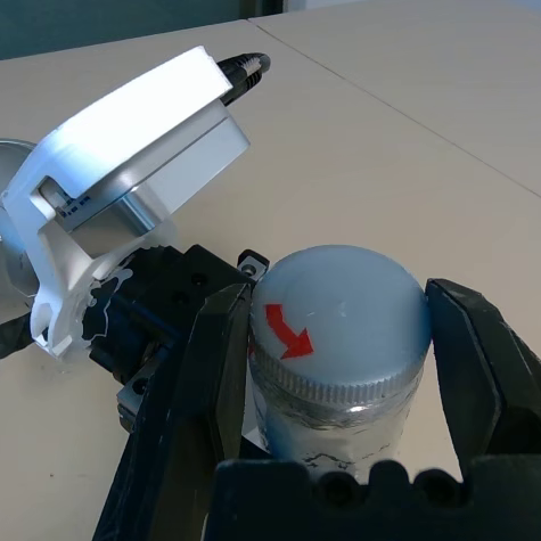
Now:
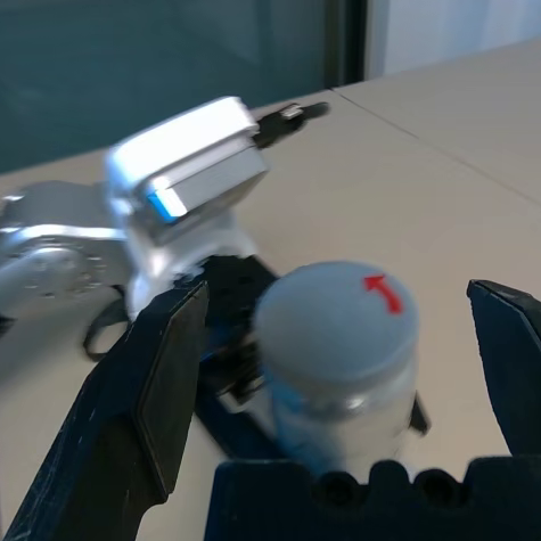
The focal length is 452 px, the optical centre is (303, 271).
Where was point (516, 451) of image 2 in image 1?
on the gripper
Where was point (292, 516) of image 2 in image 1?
on the gripper
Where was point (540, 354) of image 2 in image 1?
on the gripper
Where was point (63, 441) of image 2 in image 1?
on the gripper
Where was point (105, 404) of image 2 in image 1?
on the gripper
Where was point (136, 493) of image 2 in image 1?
on the gripper
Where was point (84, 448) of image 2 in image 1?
on the gripper
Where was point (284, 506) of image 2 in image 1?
on the gripper
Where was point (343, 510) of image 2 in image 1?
on the gripper
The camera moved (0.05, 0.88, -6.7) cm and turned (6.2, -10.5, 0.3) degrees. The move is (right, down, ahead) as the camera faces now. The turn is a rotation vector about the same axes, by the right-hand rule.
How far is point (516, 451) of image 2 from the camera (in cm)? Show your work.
In image 1: it moves with the camera, so can't triangulate
Depth by eye ≈ 9.4 cm
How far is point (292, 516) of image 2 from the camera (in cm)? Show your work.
In image 1: it moves with the camera, so can't triangulate
Depth by eye ≈ 5.6 cm
